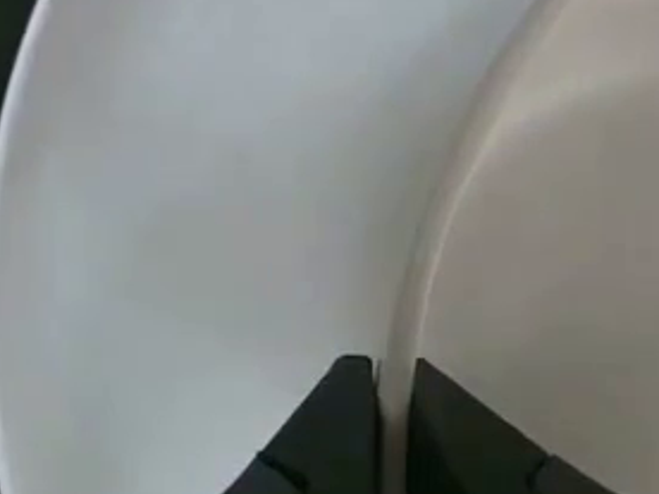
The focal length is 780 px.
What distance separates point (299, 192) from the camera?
0.473ft

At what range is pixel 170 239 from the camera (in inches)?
5.14

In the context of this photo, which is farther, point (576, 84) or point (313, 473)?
point (576, 84)

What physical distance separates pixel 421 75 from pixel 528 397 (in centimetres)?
6.6

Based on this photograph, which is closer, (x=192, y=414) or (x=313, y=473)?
(x=313, y=473)

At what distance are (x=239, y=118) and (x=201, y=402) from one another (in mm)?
51

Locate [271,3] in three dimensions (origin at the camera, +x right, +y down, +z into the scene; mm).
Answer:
(-11, -44, 141)

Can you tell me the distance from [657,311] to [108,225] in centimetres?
9.9

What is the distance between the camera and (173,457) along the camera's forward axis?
0.431ft

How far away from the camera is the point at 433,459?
0.08 metres

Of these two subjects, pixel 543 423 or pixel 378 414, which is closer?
pixel 378 414

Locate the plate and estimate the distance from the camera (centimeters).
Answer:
(211, 151), 13.5 centimeters

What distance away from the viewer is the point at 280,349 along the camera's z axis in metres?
0.14

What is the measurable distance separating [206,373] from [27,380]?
0.03 meters

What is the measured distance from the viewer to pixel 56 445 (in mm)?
118

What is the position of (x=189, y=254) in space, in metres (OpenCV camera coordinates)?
(-0.024, 0.001, 0.133)

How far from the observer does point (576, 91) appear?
0.445 ft

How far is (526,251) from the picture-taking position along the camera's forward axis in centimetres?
13.8
